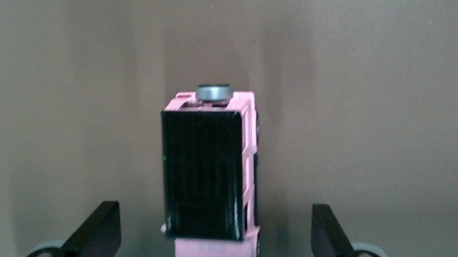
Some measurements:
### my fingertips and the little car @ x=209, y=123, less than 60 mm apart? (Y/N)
Y

